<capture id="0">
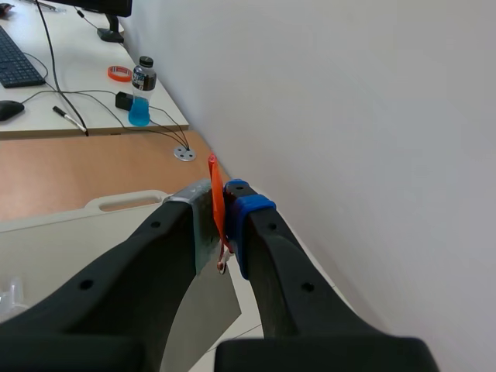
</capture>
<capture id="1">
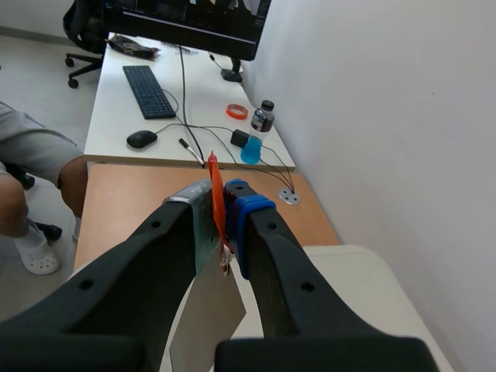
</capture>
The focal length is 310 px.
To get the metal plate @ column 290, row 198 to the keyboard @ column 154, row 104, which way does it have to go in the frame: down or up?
up

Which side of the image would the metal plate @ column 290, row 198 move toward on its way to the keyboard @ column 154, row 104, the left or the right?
left

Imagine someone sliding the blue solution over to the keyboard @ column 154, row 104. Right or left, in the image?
left

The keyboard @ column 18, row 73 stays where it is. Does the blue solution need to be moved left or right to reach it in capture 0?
left

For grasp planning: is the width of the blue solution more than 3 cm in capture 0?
yes

